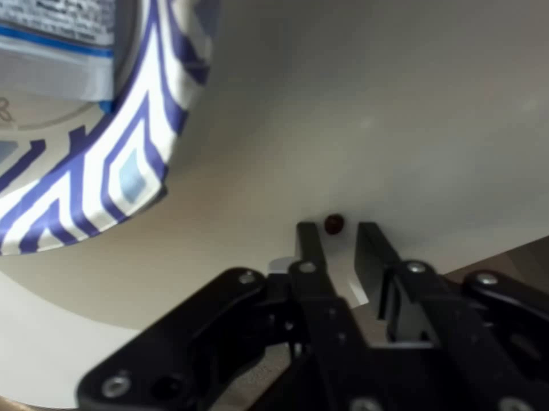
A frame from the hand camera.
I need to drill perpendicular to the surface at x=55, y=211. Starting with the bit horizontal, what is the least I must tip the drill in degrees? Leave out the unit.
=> 34
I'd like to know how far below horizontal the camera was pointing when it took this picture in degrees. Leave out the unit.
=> 54
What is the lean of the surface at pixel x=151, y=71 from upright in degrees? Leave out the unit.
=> 26
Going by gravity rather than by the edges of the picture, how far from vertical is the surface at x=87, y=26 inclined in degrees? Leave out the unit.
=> 61
